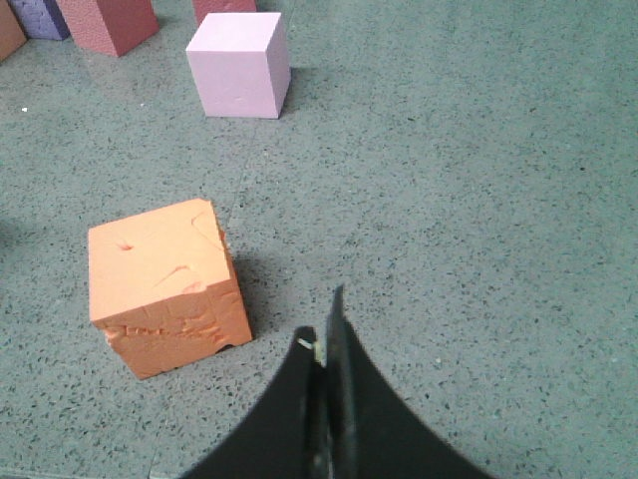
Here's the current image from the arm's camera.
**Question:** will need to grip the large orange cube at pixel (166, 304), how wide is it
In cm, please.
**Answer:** 6.5cm

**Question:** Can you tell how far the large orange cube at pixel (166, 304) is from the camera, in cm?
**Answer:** 22.5cm

